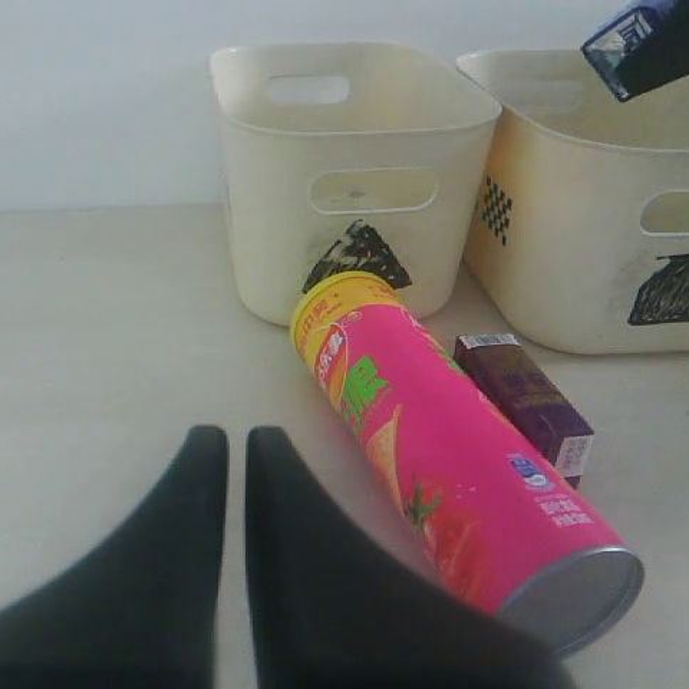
Does the left side of the frame lie nearer to the dark purple carton at <497, 362> than the right side does?
No.
If the camera pans right, does the dark purple carton at <497, 362> leave the frame earlier or later than whatever is at the centre right now?
Later.
